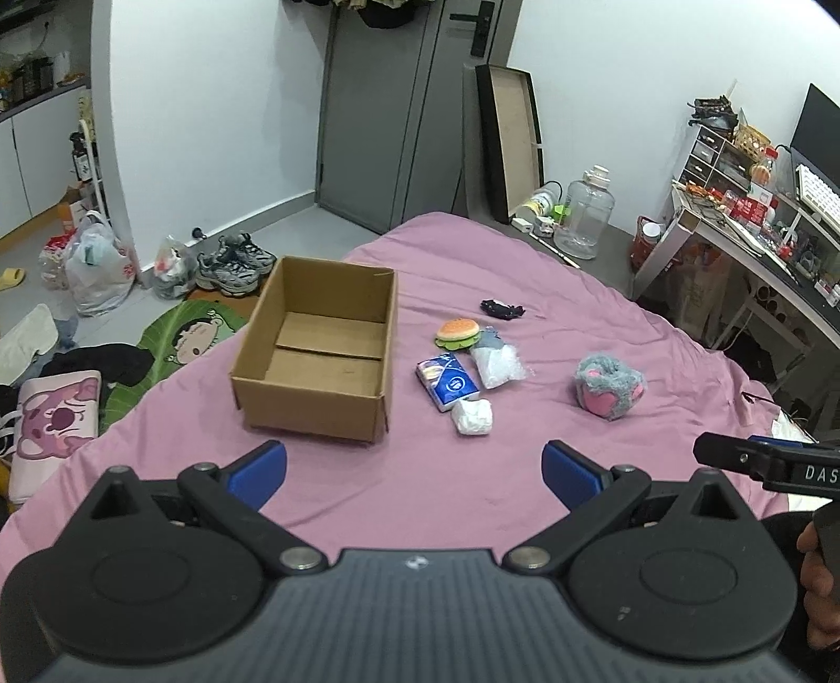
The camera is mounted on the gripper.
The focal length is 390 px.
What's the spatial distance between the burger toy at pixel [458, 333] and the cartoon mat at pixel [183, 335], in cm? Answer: 91.0 cm
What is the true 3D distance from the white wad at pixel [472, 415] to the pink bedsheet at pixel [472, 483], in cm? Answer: 7.7 cm
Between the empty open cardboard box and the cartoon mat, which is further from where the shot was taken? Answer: the cartoon mat
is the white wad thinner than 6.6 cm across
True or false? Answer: true
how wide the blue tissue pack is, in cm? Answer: 5.4 cm
